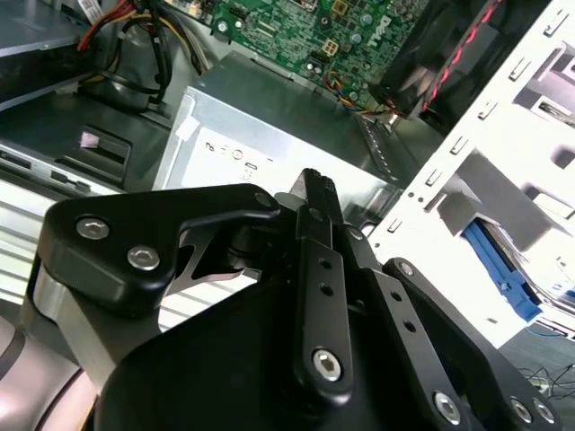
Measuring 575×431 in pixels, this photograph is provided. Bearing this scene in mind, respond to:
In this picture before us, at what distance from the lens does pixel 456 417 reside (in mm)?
64

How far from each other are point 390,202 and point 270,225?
0.130 meters

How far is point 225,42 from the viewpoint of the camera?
1.050 feet

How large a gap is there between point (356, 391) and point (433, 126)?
0.180 metres

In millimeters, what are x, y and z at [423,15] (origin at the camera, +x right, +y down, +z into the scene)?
(96, -139, 247)

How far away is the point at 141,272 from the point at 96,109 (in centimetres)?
31.8

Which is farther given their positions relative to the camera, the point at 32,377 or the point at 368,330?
the point at 32,377

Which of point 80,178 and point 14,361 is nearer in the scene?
point 80,178

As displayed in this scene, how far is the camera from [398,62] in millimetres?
258

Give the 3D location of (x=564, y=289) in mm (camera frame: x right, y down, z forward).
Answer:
(352, 96, 446)

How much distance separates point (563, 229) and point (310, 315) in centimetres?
27.6

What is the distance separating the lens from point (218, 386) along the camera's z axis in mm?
60

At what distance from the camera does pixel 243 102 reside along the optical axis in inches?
8.43

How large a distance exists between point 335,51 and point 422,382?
29.5 cm

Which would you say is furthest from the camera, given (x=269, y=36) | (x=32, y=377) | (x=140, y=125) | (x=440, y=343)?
(x=32, y=377)

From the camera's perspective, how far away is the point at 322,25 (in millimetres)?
299

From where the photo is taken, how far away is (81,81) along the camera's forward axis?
1.054 feet

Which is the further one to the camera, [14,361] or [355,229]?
[14,361]

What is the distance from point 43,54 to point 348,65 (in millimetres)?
237

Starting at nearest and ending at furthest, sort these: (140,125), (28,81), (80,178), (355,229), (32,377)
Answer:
(355,229)
(80,178)
(28,81)
(140,125)
(32,377)

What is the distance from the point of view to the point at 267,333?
0.246ft

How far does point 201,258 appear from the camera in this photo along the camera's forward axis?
0.106 m

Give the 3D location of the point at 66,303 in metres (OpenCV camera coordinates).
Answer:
(-0.047, 0.019, 0.075)
